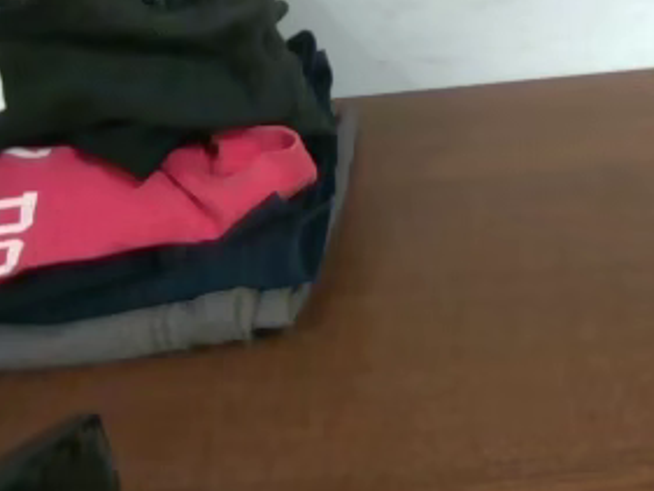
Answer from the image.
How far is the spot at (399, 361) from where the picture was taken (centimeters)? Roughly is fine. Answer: 36
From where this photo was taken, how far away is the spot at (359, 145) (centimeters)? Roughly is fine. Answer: 56
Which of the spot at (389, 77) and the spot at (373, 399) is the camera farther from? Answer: spot at (389, 77)
